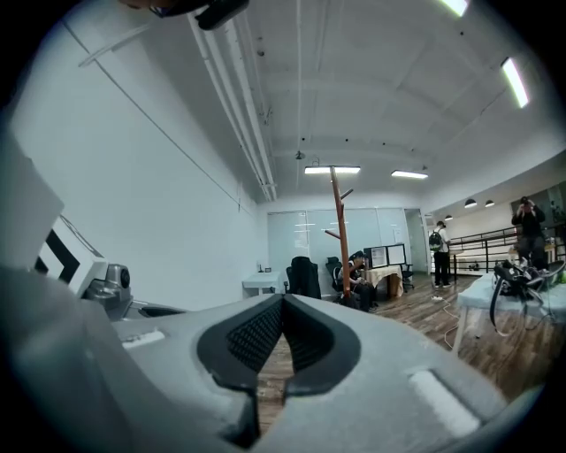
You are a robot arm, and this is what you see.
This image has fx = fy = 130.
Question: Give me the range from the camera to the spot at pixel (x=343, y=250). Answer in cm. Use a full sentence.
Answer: From where the picture was taken, the spot at pixel (x=343, y=250) is about 61.2 centimeters away.

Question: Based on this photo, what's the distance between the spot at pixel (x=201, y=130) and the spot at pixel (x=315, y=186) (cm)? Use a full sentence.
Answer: The straight-line distance between the spot at pixel (x=201, y=130) and the spot at pixel (x=315, y=186) is 301.5 centimeters.

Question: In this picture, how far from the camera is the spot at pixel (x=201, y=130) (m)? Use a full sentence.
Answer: The camera sees the spot at pixel (x=201, y=130) at a depth of 1.168 meters.

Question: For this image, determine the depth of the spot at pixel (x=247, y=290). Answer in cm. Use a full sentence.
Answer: The spot at pixel (x=247, y=290) appears at a camera distance of 231.1 centimeters.

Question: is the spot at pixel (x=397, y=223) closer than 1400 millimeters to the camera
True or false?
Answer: False.

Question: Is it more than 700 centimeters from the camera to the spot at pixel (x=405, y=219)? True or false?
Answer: False.

